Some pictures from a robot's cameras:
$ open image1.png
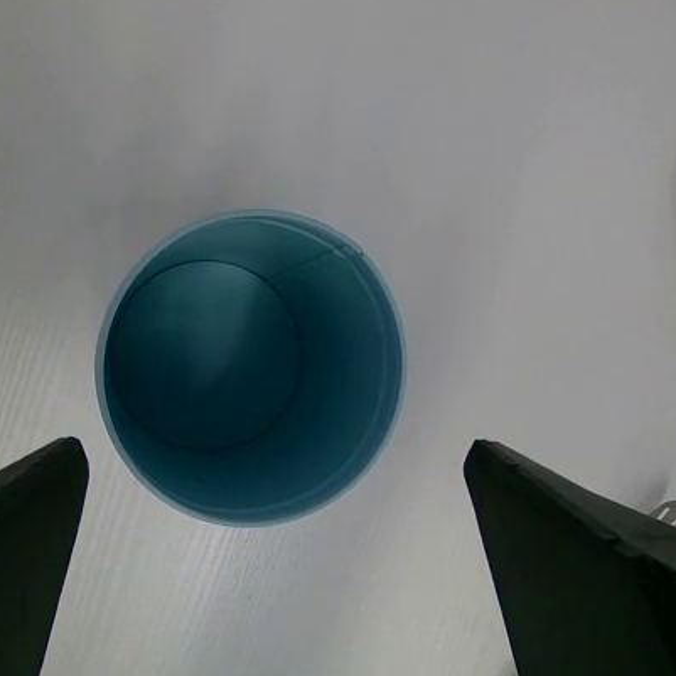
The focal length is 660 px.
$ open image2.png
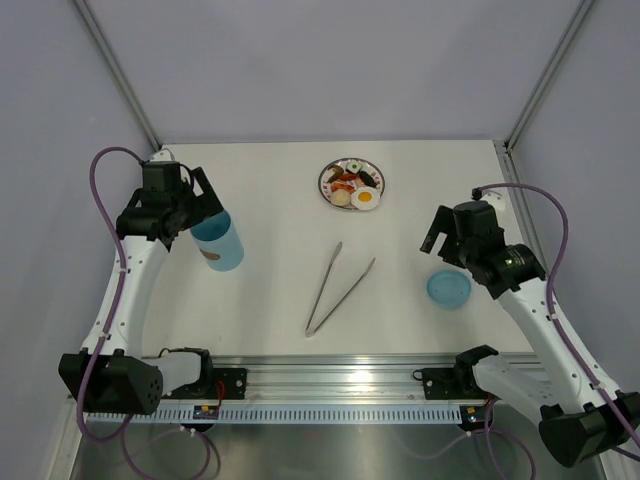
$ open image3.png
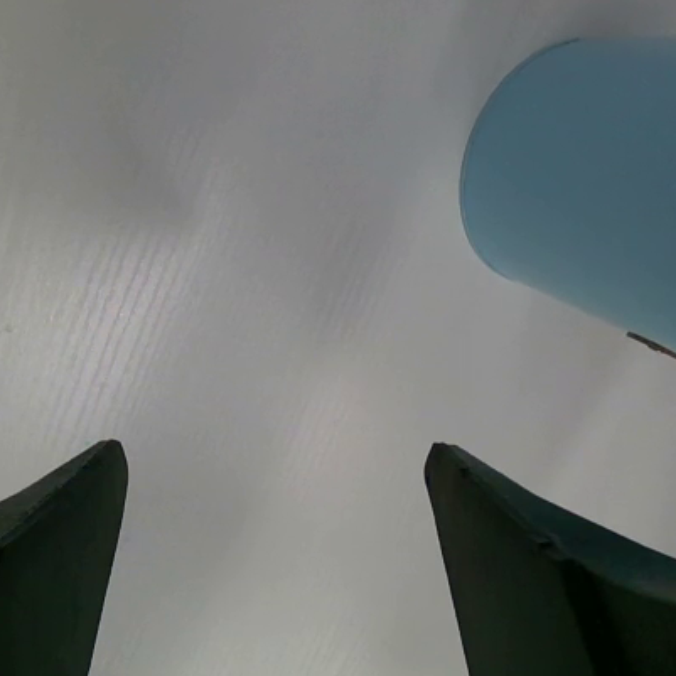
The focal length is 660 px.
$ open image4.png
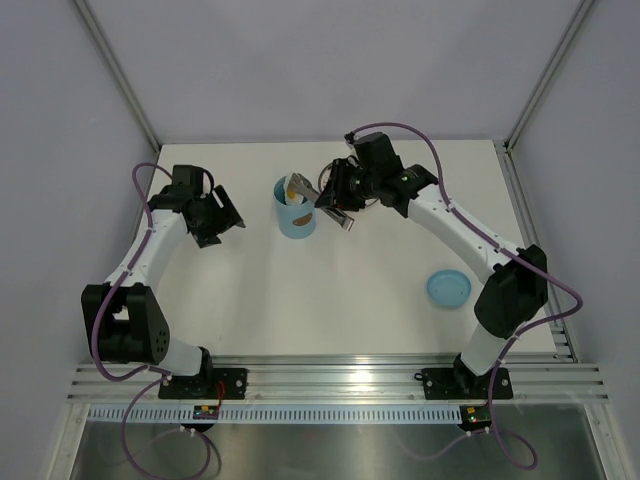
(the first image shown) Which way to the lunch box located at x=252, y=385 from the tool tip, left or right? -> left
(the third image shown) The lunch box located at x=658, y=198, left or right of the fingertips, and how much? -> 0.113 meters to the right
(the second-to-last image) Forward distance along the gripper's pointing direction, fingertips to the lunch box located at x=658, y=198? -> 0.086 meters
